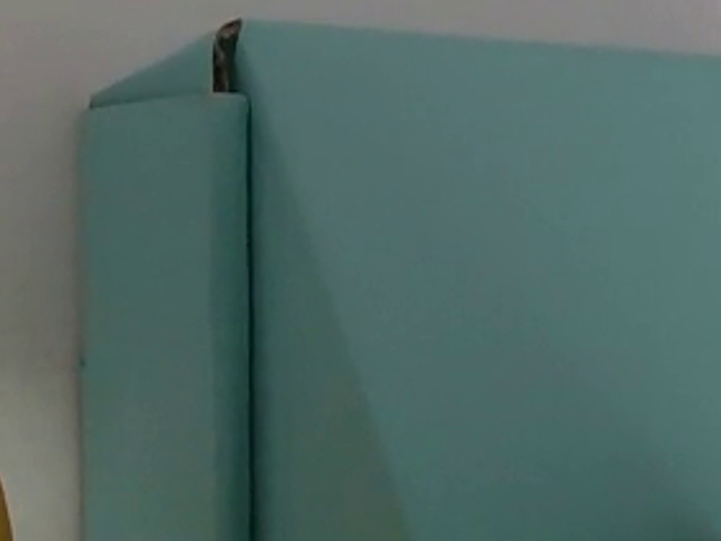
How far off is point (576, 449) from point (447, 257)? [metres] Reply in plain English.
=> It's about 0.024 metres.
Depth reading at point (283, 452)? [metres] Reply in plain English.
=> Roughly 0.111 metres from the viewpoint.
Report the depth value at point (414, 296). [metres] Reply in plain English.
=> The depth is 0.108 metres.
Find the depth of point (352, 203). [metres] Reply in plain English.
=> About 0.109 metres from the camera.
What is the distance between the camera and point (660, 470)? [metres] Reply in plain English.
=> Maybe 0.112 metres.
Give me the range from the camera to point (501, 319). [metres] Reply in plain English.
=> The camera is 0.112 metres from point (501, 319).
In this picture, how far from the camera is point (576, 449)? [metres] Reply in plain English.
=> I'd say 0.108 metres.
